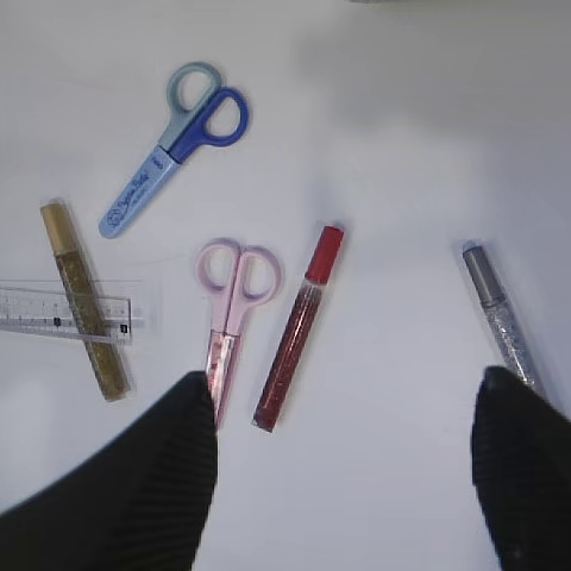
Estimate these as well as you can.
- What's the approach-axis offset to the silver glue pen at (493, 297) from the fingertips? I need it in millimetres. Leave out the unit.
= 177
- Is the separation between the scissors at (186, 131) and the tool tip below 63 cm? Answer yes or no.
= Yes
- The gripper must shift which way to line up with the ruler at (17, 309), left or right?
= left
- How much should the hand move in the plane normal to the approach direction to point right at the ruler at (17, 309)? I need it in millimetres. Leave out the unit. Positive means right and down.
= -210, 117
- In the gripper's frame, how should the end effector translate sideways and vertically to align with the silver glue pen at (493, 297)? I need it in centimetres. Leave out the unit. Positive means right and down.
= 8.5, 7.4
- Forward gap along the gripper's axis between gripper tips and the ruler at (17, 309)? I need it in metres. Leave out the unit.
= 0.249
